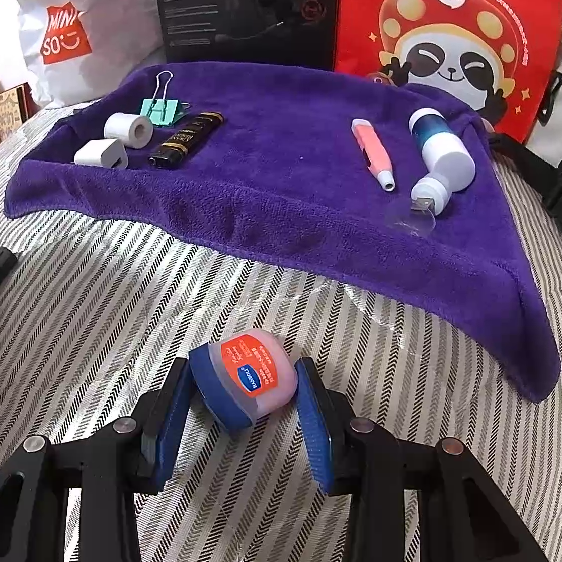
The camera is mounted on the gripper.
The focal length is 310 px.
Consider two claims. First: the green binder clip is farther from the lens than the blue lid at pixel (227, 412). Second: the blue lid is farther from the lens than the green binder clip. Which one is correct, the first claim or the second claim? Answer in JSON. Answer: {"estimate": "the first claim"}
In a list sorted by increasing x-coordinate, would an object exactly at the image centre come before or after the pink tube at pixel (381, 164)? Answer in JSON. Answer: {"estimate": "before"}
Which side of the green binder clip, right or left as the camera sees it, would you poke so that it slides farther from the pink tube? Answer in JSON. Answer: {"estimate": "right"}
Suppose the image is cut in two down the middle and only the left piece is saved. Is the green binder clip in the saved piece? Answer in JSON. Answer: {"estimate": "yes"}
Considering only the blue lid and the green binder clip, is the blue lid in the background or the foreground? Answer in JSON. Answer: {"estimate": "the foreground"}
